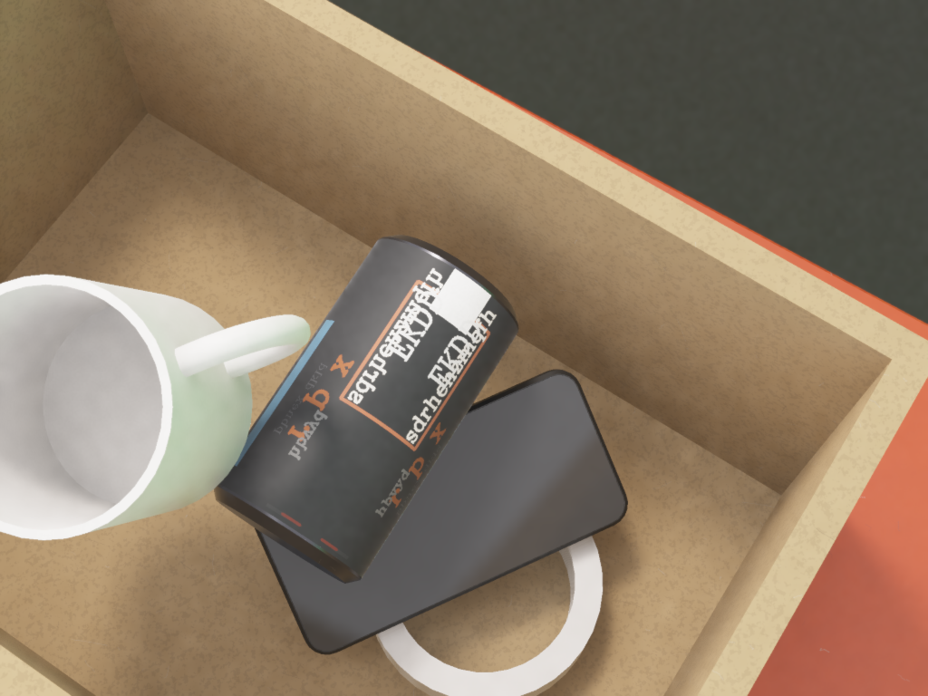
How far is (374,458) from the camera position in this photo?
50.3cm

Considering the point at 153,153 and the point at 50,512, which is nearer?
the point at 50,512

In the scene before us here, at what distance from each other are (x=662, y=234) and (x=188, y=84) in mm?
252

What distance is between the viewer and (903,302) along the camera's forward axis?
1.26m

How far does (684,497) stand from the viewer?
24.32 inches

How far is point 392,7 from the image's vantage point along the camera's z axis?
52.38 inches

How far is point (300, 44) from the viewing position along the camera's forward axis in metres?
0.53

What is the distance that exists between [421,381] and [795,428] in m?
0.15

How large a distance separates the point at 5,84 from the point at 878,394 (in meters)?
0.36

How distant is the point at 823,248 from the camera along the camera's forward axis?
4.143ft

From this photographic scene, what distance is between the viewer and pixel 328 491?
49.6cm

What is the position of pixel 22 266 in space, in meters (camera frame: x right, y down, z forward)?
(-0.208, -0.038, 0.656)

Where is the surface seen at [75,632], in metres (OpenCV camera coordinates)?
(-0.165, 0.121, 0.594)

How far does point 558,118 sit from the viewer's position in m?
1.33

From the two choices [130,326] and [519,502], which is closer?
[130,326]

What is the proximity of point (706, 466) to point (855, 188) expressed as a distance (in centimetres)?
60.6

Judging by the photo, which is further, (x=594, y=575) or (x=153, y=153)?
(x=153, y=153)
